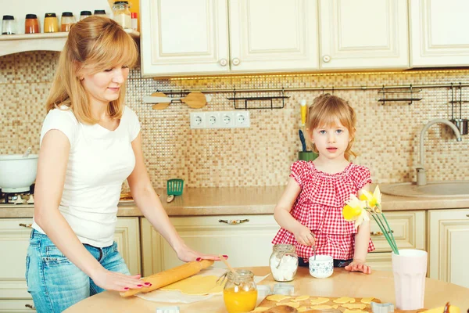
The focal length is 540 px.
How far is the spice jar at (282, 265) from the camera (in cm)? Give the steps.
Edge pixels: (283, 243), (283, 282)
True span ≈ 9.9 cm
Span in pixels = 282 − 243 = 39 px
Depth = focal length × true span ÷ span in pixels = 540 × 9.9 ÷ 39 = 137.1 cm
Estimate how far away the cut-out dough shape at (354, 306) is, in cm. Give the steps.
Edge pixels: (341, 306), (366, 306)
True span ≈ 5.5 cm
Span in pixels = 366 − 341 = 25 px
Depth = focal length × true span ÷ span in pixels = 540 × 5.5 ÷ 25 = 118.8 cm
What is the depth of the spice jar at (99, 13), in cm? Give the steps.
Edge pixels: (93, 12), (106, 13)
True span ≈ 6.3 cm
Span in pixels = √((106 − 93)² + (13 − 12)²) = 13 px
Depth = focal length × true span ÷ span in pixels = 540 × 6.3 ÷ 13 = 261.7 cm
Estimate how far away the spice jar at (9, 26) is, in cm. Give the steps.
Edge pixels: (8, 15), (8, 34)
True span ≈ 9.8 cm
Span in pixels = 34 − 15 = 19 px
Depth = focal length × true span ÷ span in pixels = 540 × 9.8 ÷ 19 = 278.5 cm
